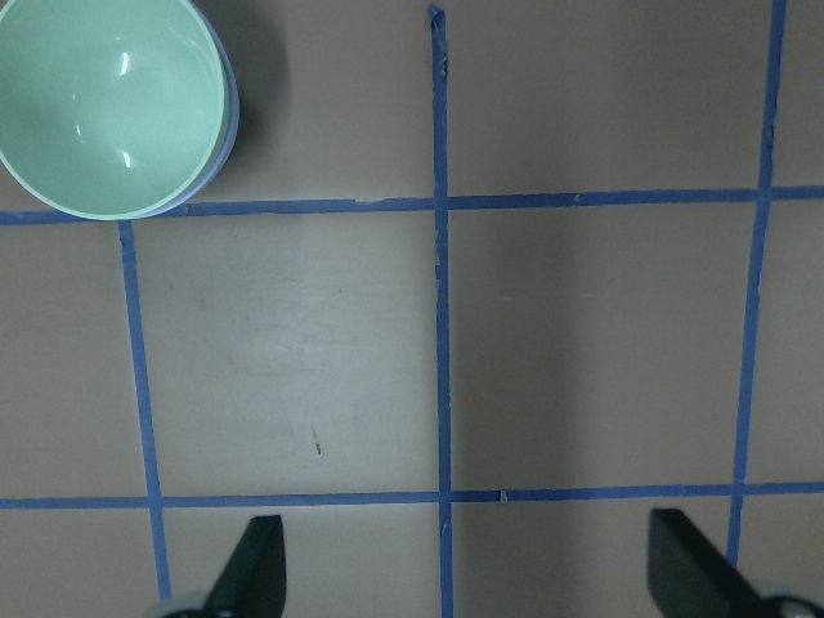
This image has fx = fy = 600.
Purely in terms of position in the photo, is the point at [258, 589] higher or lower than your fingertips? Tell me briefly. The point at [258, 589] is lower in the photo.
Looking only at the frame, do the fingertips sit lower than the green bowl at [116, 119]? Yes.
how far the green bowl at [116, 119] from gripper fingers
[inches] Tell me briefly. Something like 15.6 in.
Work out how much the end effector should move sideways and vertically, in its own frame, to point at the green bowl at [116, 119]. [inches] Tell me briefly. Go 8.9 in left and 6.4 in up.
